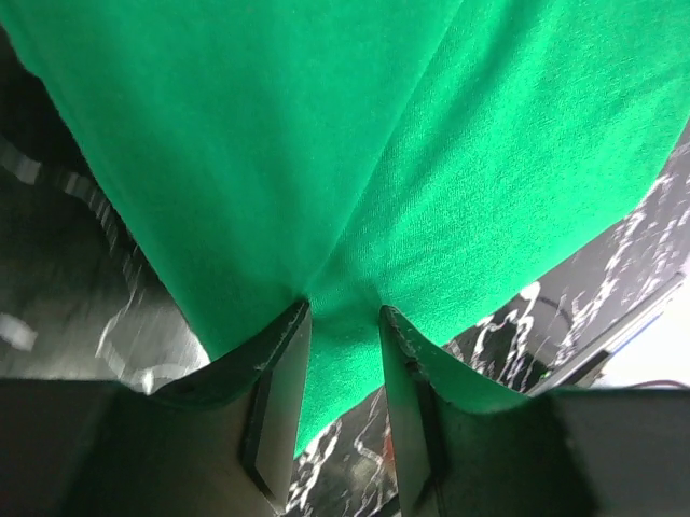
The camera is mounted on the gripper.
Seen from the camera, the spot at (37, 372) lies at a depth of 0.112m.
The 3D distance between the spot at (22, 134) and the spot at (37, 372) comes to 0.064m.
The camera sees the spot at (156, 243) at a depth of 0.107m.
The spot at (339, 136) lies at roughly 0.114m from the camera.
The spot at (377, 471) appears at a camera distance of 0.297m.
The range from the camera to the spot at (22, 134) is 0.084m.
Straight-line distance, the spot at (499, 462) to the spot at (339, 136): 0.088m.
